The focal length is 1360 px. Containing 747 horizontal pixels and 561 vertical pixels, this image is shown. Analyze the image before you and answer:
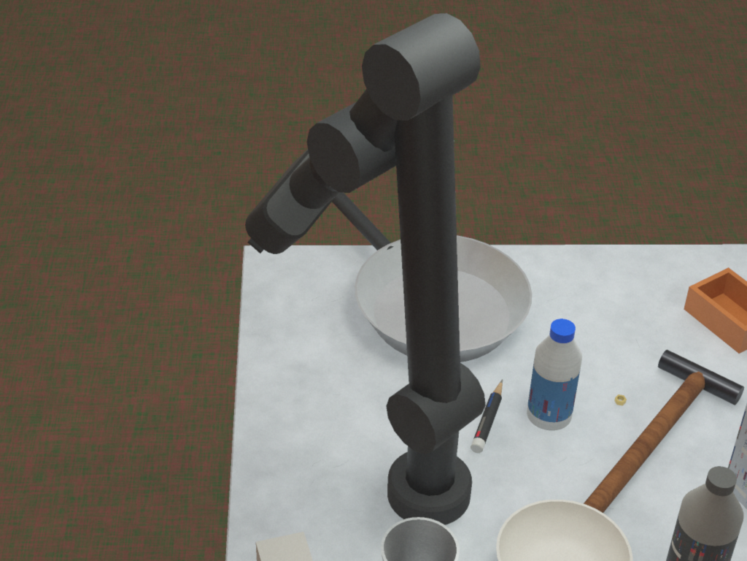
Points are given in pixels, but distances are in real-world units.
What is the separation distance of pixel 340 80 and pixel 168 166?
0.554 m

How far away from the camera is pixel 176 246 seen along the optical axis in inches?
116.58

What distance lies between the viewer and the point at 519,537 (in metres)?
1.558

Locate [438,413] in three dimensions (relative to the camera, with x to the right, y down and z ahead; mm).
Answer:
(70, 144, 1475)

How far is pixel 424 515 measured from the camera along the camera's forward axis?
1569 millimetres

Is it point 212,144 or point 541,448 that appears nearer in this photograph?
point 541,448

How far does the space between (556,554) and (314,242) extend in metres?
1.518

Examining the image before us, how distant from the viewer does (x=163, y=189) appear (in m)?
3.115

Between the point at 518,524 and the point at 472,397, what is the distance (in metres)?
0.170

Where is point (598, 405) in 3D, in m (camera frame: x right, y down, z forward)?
(0.289, 0.160, 1.744)

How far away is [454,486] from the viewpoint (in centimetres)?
158.8

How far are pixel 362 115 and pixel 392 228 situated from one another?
1.722m

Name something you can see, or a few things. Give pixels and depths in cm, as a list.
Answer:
- tray (721, 307): 183.1 cm
- marker (487, 419): 169.8 cm

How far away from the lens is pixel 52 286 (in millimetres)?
2851

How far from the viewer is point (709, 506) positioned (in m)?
1.428

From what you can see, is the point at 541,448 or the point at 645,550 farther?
the point at 541,448

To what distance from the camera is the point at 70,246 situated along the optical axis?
9.685 feet

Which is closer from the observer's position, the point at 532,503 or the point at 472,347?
the point at 532,503
